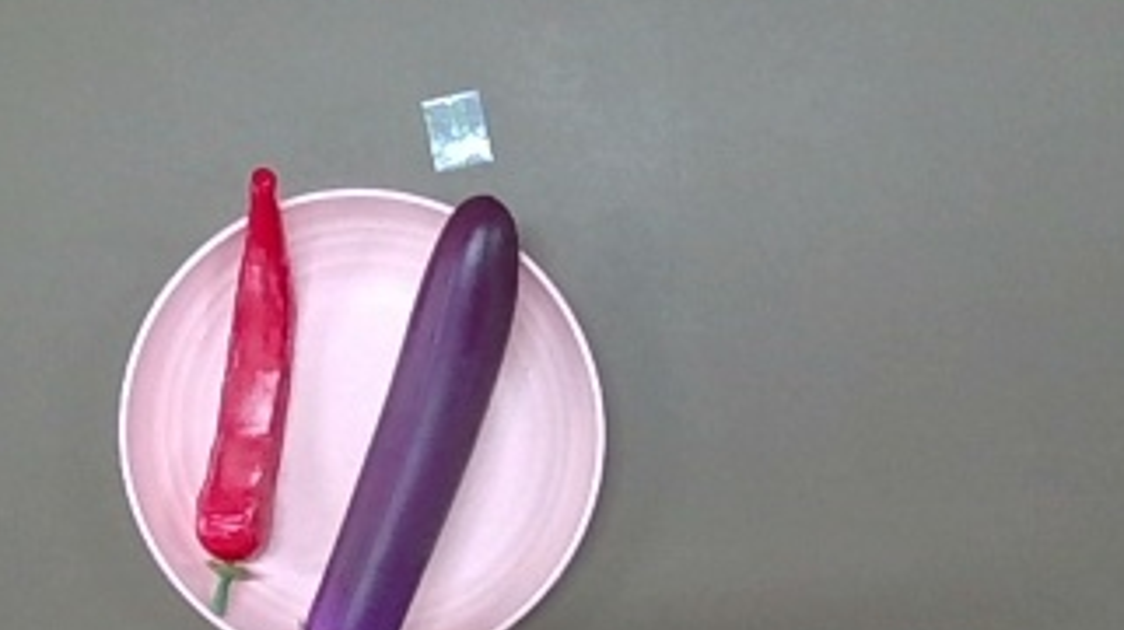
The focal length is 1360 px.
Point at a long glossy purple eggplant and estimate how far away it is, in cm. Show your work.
Pixel: (470, 285)
Opposite edges: (355, 494), (441, 523)
Apparent size = sqrt((441 - 355)**2 + (523 - 494)**2) = 91 px
True size ~ 3.6 cm
Depth = focal length * true size / apparent size = 1360 * 3.6 / 91 = 53.8 cm
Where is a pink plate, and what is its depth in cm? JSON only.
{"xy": [362, 243], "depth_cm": 55.8}
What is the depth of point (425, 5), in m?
0.56
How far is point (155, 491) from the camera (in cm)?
55.8
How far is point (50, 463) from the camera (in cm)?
58.1
